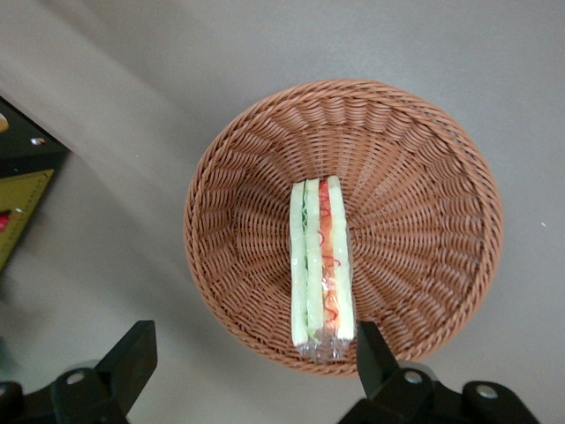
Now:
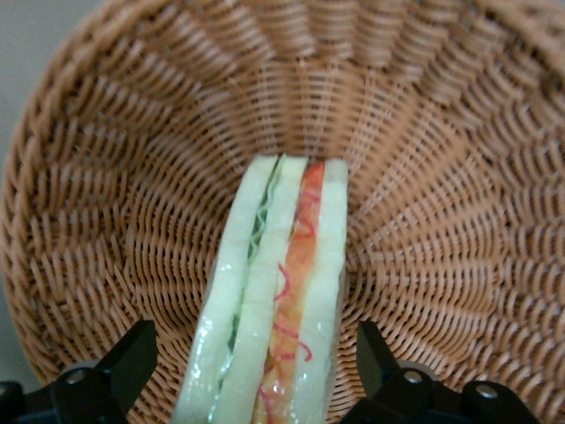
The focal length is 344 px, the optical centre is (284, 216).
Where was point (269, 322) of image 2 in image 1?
[320, 255]
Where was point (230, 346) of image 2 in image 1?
[306, 268]
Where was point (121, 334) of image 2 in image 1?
[246, 292]
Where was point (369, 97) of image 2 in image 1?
[341, 140]
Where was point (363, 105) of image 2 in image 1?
[339, 144]
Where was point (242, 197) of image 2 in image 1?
[293, 206]
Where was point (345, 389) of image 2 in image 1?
[373, 293]
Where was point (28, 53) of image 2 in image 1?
[167, 163]
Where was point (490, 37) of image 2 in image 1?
[383, 108]
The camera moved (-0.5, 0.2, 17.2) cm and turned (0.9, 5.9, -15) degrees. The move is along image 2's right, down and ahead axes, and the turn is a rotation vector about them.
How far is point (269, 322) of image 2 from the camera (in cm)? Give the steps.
Same point in image 1: (320, 255)
Lens distortion: small
Without the rotation = (320, 255) rotated by (-0.9, -5.9, 15) degrees = (273, 264)
Disparity in y = 264 − 322 = -58 px
Pixels from centre = 264 − 216 = 48 px
Depth = (focal length × move down − pixels from centre × move ahead) ÷ disparity = (344 × 0.2 − 48 × 17.2) ÷ (-58) = (68.8 − 825.6) ÷ (-58) = -756.8 ÷ (-58) = 13.0 cm
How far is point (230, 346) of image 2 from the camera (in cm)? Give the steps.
Same point in image 1: (306, 268)
Lens distortion: small
Without the rotation = (306, 268) rotated by (-0.9, -5.9, 15) degrees = (256, 273)
Disparity in y = 273 − 346 = -73 px
Pixels from centre = 273 − 216 = 57 px
Depth = (focal length × move down − pixels from centre × move ahead) ÷ disparity = (344 × 0.2 − 57 × 17.2) ÷ (-73) = (68.8 − 980.4) ÷ (-73) = -911.6 ÷ (-73) = 12.5 cm
